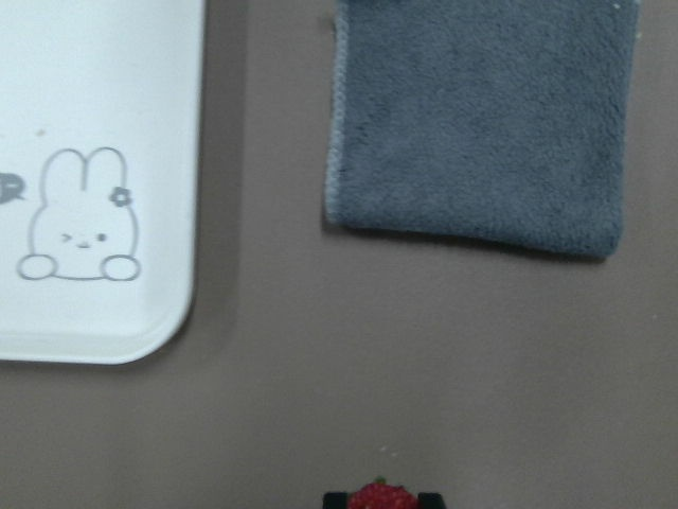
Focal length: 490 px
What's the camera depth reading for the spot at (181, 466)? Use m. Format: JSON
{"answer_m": 0.216}

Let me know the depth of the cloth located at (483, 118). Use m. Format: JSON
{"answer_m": 0.211}

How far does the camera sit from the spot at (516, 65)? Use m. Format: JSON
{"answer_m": 0.213}

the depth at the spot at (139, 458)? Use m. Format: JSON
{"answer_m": 0.219}

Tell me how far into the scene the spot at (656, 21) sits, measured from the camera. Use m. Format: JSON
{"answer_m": 0.218}

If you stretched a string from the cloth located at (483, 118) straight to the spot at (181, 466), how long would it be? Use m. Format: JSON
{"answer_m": 0.201}

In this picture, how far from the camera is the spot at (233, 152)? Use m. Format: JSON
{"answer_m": 0.231}

